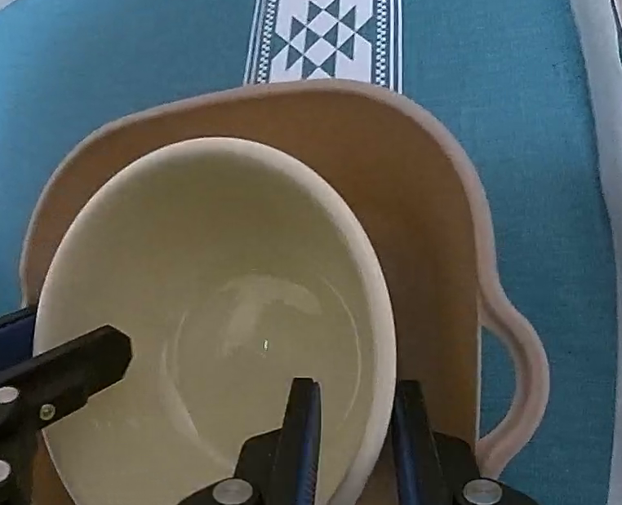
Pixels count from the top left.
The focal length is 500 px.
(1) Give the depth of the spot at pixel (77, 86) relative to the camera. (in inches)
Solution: about 9.8 in
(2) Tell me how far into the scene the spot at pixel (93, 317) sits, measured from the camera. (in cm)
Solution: about 14.5 cm
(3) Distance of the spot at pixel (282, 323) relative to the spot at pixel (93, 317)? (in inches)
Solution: about 2.4 in
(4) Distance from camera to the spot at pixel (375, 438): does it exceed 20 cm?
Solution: no
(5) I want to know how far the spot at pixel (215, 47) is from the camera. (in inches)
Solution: about 8.4 in
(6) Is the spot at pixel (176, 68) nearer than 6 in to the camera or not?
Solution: no
